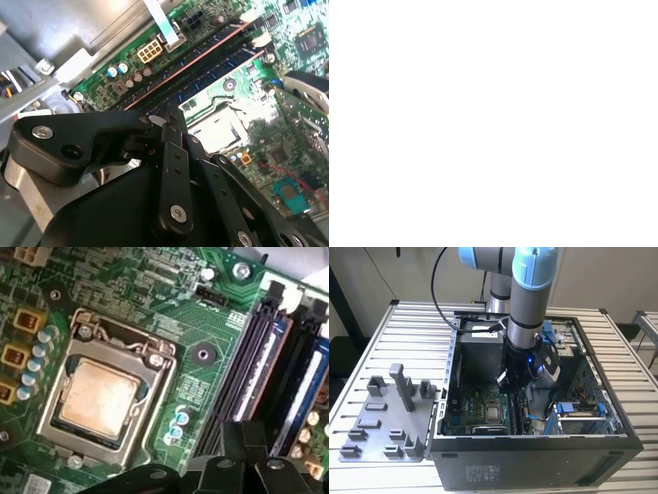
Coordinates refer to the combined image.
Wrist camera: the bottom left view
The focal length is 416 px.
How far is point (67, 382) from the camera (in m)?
0.196
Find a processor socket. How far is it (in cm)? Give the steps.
Location: (102, 402)
Edges: (87, 463), (130, 326)
Size in the image = sqrt((130 - 87)**2 + (463 - 326)**2) = 144 px
Actual size ~ 7.1 cm
Depth = focal length * actual size / size in the image = 416 * 7.1 / 144 = 20.5 cm
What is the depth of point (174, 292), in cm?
19.6
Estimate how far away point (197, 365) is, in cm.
20.0
